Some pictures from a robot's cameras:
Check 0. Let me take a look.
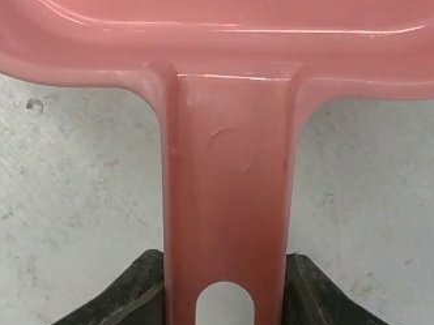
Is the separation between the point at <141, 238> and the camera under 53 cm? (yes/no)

yes

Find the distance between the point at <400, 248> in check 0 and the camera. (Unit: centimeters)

24.5 cm

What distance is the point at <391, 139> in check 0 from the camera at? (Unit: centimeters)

23.7 cm

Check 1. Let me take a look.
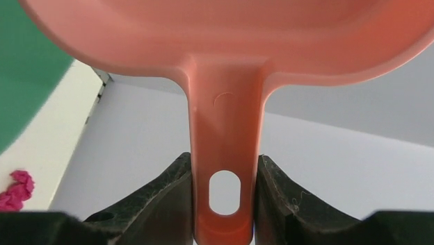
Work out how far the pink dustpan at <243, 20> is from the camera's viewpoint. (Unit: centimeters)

12.1 cm

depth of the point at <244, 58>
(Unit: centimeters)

10.8 cm

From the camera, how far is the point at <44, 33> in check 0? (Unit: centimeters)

12.7 cm

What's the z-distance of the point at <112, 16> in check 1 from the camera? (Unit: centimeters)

12.2 cm

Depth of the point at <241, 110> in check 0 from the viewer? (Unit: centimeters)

11.2 cm

